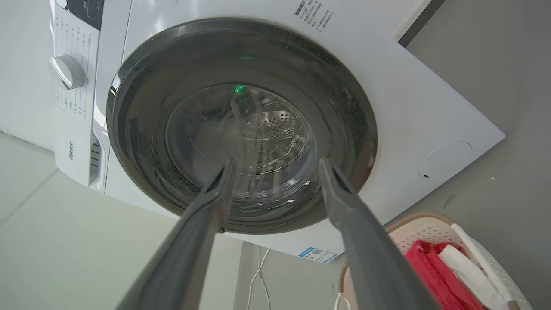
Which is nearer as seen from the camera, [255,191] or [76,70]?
[76,70]

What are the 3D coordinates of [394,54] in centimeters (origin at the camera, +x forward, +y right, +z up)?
(33.3, 19.2, 15.6)

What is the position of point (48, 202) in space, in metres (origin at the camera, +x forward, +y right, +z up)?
(1.009, -1.107, -0.248)

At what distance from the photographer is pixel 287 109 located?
0.433 meters

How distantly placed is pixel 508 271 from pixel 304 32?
1.818 ft

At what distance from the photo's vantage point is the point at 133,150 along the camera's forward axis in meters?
0.418

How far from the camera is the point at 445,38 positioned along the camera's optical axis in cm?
71.4

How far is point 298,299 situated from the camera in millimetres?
869

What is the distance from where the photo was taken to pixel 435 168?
0.487 m

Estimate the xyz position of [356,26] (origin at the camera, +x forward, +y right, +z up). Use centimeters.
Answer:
(31.0, 12.2, 18.6)

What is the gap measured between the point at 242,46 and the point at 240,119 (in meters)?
0.184

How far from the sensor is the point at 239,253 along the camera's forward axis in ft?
5.246

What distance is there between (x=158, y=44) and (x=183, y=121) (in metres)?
0.156

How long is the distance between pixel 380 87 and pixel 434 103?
119 millimetres

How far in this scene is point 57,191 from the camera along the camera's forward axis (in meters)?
1.044

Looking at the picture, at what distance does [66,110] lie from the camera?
419 millimetres

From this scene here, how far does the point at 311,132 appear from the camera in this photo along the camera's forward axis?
42.2 centimetres

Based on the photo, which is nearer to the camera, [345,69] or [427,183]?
[345,69]

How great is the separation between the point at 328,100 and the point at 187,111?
260 mm

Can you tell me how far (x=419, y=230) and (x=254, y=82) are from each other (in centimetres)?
46.1
